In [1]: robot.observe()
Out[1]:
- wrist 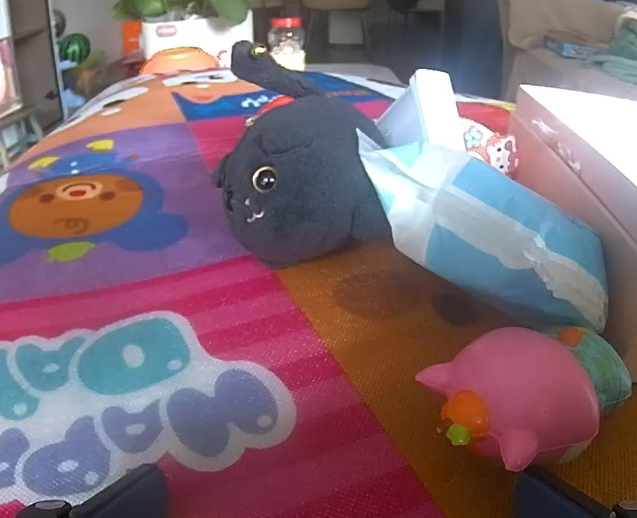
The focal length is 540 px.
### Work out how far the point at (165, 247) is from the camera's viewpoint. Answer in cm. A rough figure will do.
approx. 28cm

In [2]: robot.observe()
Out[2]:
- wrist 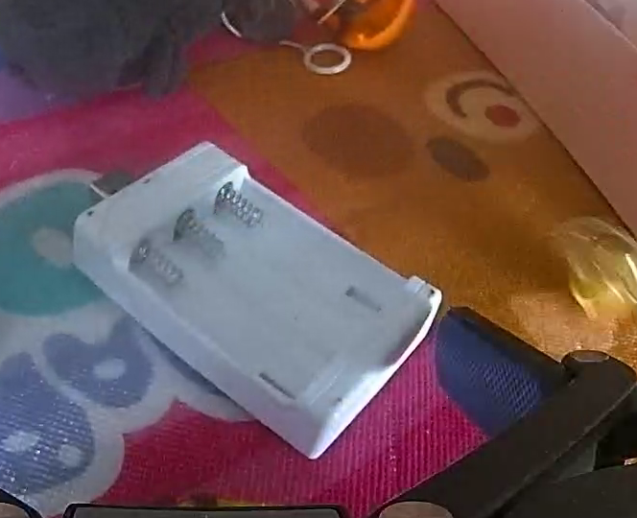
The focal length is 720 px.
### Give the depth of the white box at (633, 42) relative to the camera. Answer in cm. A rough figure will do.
approx. 21cm

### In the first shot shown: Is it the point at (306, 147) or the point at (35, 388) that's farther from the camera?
the point at (306, 147)

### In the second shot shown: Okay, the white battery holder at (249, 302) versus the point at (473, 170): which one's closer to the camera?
the white battery holder at (249, 302)

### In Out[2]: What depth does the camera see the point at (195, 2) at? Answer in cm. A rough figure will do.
approx. 20cm

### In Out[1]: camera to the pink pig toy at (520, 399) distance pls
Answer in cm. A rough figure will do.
approx. 14cm

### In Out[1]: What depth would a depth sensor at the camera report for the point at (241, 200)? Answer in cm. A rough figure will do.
approx. 24cm

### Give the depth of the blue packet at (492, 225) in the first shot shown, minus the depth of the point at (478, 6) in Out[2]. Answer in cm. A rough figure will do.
-11cm

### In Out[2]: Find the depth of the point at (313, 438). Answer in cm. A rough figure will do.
approx. 15cm

